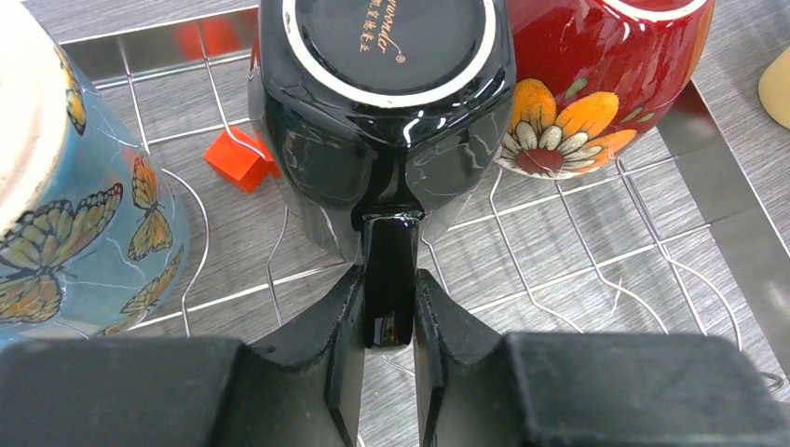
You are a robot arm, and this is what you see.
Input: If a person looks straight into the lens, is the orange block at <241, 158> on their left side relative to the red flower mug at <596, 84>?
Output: no
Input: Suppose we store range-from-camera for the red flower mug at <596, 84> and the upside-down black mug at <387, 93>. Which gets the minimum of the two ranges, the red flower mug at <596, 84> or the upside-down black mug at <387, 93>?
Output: the upside-down black mug
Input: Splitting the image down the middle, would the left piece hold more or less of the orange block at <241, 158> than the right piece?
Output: more
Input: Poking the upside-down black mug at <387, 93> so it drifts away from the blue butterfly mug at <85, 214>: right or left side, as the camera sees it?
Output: left
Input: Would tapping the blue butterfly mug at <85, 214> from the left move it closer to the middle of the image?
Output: yes
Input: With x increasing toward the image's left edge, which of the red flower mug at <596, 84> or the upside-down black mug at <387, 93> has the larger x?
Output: the upside-down black mug
